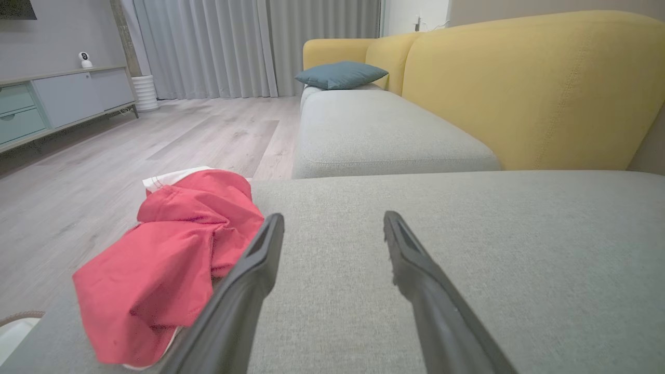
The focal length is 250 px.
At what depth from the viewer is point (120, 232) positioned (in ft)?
3.10

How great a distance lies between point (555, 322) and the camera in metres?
0.21

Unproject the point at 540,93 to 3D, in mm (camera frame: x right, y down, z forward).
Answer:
(501, -254, 593)

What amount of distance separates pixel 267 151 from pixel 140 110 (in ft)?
7.04

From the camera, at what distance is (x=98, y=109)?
6.721 feet

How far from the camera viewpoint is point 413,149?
2.191 ft

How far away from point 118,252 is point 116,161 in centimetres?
178.3

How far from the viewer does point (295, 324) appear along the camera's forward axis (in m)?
0.22

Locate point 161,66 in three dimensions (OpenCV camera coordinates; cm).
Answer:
(-228.2, -177.0, 330.1)

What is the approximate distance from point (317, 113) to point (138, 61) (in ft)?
9.85

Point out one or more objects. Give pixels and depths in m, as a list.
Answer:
- blue pillow (340,74): 1.630 m
- low cabinet (52,101): 1.634 m
- garment (166,259): 0.210 m

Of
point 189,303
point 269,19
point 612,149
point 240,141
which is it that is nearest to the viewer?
point 189,303

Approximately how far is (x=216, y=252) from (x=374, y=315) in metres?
0.17

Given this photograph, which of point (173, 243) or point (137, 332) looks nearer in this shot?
point (137, 332)

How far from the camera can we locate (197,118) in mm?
2501

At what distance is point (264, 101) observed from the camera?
10.632 feet

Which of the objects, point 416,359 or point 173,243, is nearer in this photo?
point 416,359

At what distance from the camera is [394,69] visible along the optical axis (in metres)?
1.66
